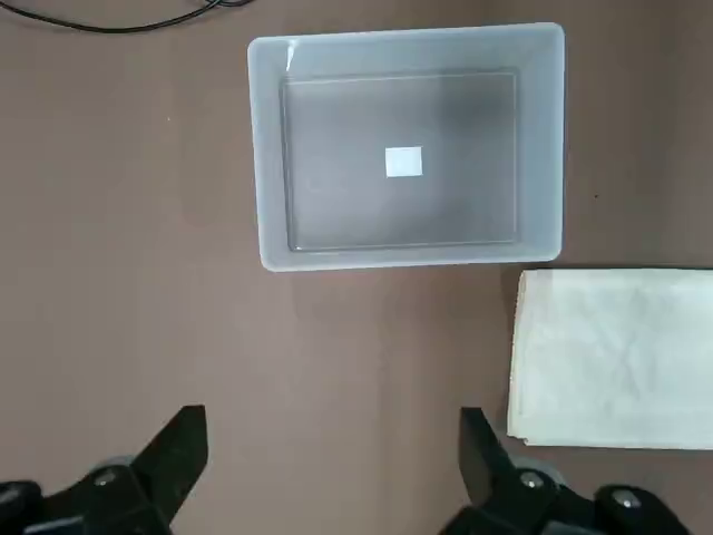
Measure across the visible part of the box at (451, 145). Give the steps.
True size ≈ 32.6 cm
Opposite edges: (254, 154), (563, 141)
Size in the image = √((563 - 254)² + (154 - 141)²) = 309 px
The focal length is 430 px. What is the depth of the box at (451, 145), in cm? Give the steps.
Depth = focal length × true size / size in the image = 430 × 32.6 / 309 = 45.4 cm
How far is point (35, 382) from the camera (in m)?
0.60
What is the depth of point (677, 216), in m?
0.55
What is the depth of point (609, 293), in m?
0.56
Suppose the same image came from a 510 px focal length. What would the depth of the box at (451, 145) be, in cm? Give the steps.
Depth = focal length × true size / size in the image = 510 × 32.6 / 309 = 53.8 cm
